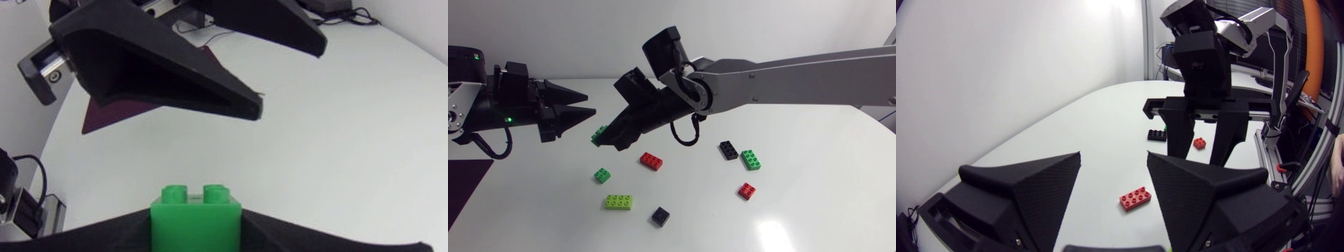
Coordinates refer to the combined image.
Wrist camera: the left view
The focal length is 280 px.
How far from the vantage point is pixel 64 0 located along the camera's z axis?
0.161 meters

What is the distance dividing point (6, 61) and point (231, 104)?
80.82 inches

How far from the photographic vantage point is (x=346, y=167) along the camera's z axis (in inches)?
13.96

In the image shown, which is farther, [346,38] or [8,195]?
[346,38]

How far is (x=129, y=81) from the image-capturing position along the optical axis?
131mm

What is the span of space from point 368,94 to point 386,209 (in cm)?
25.2

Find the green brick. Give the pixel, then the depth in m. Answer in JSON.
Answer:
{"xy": [195, 228], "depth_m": 0.089}

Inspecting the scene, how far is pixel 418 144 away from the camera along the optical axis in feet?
1.163

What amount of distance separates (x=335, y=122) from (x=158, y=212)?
0.402 meters

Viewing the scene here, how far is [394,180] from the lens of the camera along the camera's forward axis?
12.57 inches

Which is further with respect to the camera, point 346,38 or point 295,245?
point 346,38

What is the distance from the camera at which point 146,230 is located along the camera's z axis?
8.2cm

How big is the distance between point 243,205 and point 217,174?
0.070 m

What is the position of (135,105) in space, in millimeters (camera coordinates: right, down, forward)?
(-197, -47, 591)

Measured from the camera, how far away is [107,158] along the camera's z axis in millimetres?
468

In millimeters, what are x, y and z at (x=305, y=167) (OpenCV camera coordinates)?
(115, 56, 373)

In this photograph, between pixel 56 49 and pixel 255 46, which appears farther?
pixel 255 46

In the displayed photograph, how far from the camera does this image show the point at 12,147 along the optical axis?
1.375 m
